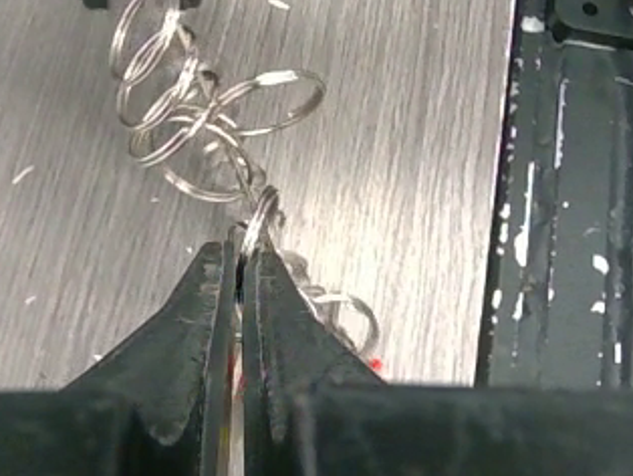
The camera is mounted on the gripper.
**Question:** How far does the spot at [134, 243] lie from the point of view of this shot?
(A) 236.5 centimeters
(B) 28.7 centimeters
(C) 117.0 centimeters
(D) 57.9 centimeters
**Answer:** (B) 28.7 centimeters

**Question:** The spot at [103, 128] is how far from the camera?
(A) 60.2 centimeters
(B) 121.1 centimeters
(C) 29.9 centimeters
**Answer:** (C) 29.9 centimeters

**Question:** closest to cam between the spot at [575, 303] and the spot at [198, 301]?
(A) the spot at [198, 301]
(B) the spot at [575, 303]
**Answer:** (A) the spot at [198, 301]

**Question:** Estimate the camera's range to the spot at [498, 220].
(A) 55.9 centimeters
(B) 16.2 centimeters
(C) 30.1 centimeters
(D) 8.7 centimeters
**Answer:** (C) 30.1 centimeters

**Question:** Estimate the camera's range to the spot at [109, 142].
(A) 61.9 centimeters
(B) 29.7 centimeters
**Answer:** (B) 29.7 centimeters

